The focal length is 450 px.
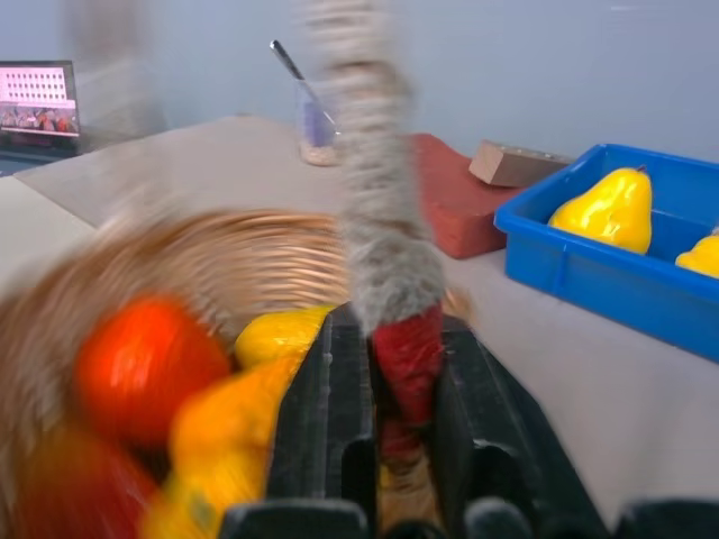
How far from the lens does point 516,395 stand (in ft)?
0.208

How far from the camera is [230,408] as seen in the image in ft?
0.557

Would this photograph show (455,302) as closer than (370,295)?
No

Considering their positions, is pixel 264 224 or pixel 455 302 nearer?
pixel 455 302

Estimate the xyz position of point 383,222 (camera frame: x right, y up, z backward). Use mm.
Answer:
(4, 7, -66)

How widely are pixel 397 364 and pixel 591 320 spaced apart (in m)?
0.301

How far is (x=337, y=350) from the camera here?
0.229 feet

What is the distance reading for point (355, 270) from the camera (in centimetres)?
6.7

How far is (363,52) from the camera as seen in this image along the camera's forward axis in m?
0.066

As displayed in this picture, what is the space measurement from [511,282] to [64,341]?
30.7cm

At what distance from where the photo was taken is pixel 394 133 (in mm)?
67

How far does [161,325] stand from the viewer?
7.94 inches

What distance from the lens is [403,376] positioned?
7.0cm

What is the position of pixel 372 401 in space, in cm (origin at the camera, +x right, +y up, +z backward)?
(0.2, -1.8, -6.1)

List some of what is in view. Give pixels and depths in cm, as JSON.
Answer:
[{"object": "handle", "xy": [407, 355], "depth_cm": 6.9}]

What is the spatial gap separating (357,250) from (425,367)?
0.070 ft

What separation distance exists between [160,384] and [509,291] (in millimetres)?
264

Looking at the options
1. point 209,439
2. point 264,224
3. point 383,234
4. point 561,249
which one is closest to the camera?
point 383,234
